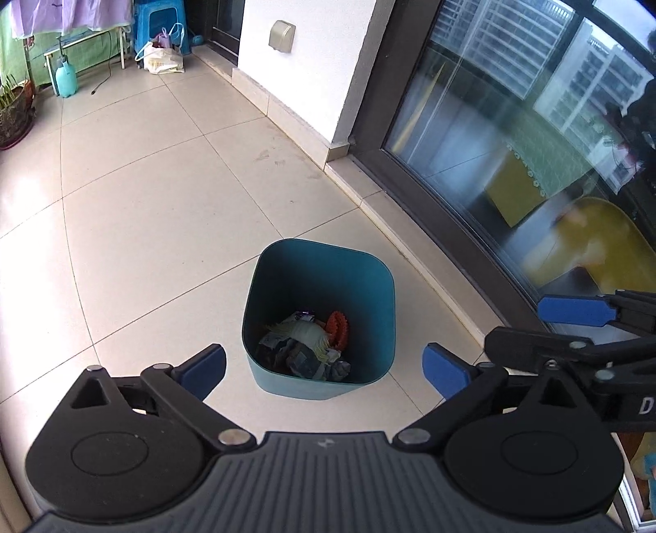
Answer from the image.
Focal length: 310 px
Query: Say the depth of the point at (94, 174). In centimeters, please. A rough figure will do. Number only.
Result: 82
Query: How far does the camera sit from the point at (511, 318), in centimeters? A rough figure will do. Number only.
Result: 88
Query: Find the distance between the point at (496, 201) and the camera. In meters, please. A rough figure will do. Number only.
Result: 0.78
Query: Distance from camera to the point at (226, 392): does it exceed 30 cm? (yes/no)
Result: Yes.
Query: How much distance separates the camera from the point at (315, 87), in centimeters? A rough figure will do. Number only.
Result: 90
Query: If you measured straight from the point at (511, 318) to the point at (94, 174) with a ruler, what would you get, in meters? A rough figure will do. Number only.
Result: 1.45
